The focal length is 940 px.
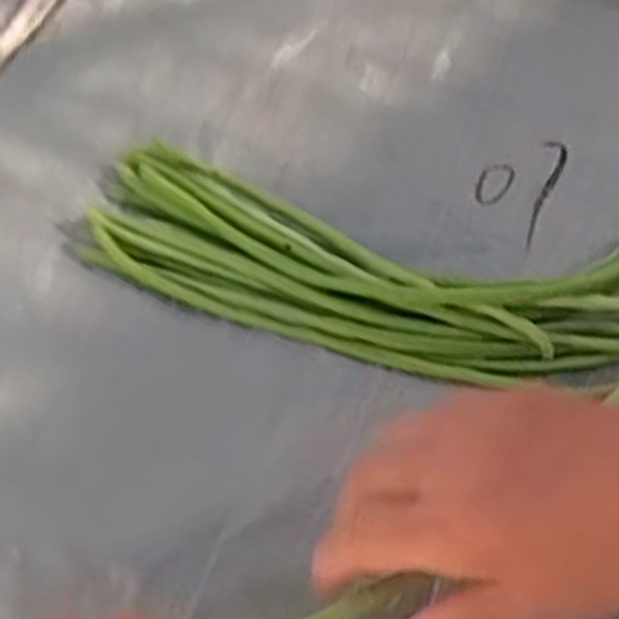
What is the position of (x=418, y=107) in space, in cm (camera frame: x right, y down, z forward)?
(6.0, -10.5, 51.7)

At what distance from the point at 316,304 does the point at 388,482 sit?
0.475ft

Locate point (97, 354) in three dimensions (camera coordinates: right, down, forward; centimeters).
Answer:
(-9.6, 2.3, 46.0)

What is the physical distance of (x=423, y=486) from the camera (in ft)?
0.98

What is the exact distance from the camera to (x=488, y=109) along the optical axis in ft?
1.67

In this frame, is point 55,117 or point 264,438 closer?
point 264,438

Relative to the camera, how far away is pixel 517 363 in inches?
16.30

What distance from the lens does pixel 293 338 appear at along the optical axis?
1.460 ft

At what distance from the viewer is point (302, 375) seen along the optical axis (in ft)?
1.43

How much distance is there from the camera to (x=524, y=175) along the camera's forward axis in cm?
48.0

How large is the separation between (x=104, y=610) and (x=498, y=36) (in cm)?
36.1

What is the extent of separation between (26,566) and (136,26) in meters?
0.32

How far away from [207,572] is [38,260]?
7.69 inches

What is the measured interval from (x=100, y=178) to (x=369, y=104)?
144 millimetres

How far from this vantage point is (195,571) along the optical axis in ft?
1.26

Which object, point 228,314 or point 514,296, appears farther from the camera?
point 228,314

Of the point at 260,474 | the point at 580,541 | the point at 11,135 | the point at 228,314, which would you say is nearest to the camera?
the point at 580,541

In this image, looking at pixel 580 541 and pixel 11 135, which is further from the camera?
pixel 11 135

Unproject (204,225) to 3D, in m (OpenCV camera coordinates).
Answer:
(-0.048, -0.038, 0.478)

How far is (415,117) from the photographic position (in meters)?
0.51

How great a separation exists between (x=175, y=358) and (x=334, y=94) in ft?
0.56

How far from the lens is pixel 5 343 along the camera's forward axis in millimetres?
471

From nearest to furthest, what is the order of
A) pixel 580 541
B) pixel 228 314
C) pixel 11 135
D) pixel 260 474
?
pixel 580 541, pixel 260 474, pixel 228 314, pixel 11 135
